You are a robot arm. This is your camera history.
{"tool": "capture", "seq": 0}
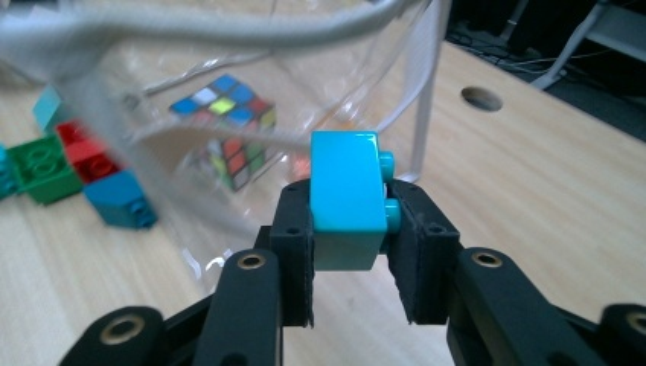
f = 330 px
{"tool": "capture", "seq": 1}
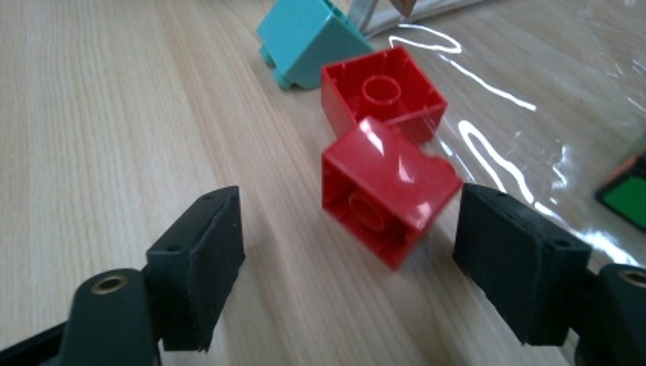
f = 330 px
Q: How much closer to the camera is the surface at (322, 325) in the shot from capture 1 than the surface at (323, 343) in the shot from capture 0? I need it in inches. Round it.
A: 4 inches
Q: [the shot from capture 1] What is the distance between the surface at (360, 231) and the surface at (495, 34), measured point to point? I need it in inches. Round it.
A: 5 inches
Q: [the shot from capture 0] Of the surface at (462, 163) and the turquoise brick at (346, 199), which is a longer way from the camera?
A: the surface at (462, 163)
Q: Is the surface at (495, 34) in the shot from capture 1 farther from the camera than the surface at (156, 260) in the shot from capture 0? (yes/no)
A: no
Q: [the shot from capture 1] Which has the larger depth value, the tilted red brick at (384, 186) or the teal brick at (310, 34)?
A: the teal brick
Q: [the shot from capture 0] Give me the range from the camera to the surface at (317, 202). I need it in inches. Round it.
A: 3 inches
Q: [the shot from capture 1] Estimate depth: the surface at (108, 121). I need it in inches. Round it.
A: 5 inches
